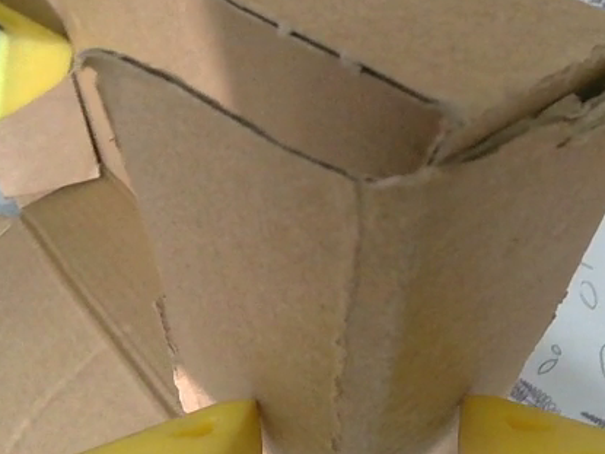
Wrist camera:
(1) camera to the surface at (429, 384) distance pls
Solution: 7.8 centimetres
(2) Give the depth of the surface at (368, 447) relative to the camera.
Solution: 7.8 centimetres
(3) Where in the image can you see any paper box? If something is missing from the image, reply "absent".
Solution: (321, 225)
